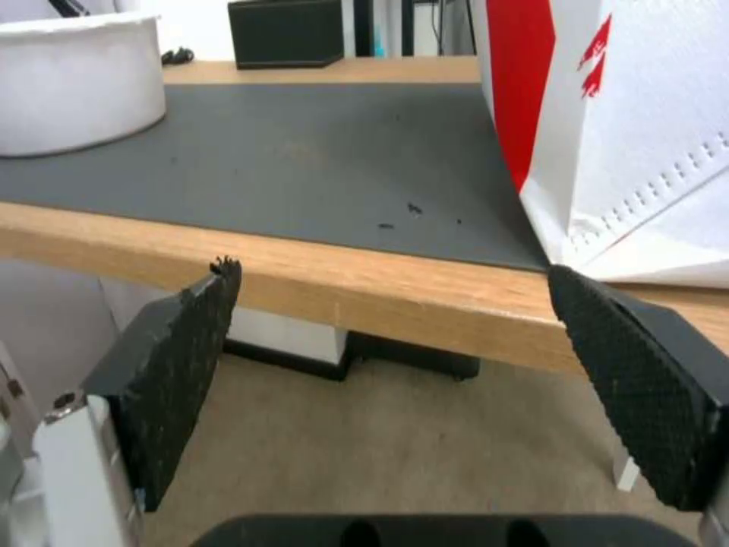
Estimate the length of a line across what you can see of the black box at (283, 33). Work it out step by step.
True span ≈ 22.9 cm
Edge pixels: (232, 34), (342, 32)
Apparent span = √((342 − 232)² + (34 − 32)²) = 110 px
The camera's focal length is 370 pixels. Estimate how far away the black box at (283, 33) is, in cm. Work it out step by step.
Depth = focal length × true span / apparent span = 370 × 22.9 / 110 = 77.0 cm
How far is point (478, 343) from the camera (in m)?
0.195
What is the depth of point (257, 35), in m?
0.748
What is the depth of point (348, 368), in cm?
139.1
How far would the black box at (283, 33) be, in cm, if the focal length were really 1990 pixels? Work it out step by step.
Depth = focal length × true span / apparent span = 1990 × 22.9 / 110 = 414.3 cm
